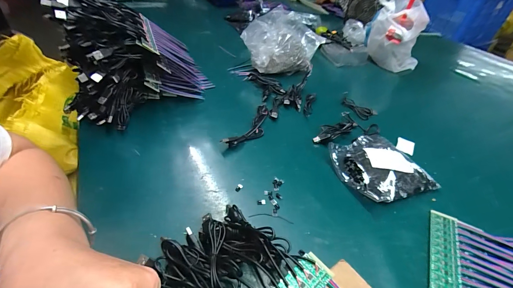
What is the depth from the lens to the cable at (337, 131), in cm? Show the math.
Edge pixels: (312, 142), (357, 125)
Physical size parallel to the image plane ~ 9.5 cm
Size in the image = sqrt((357 - 312)**2 + (142 - 125)**2) = 48 px
Focal length ~ 250 px
Depth = focal length * physical size / size in the image = 250 * 9.5 / 48 = 49.5 cm
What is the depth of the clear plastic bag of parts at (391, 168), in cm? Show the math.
Edge pixels: (328, 143), (440, 187)
Physical size parallel to the image plane ~ 20.5 cm
Size in the image = sqrt((440 - 328)**2 + (187 - 143)**2) = 120 px
Depth = focal length * physical size / size in the image = 250 * 20.5 / 120 = 42.7 cm
